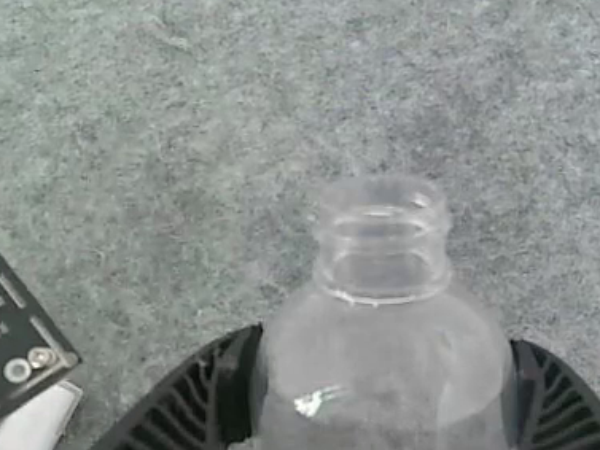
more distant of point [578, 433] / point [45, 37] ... point [45, 37]
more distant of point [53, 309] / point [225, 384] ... point [53, 309]
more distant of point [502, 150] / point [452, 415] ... point [502, 150]
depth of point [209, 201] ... 11.3 in
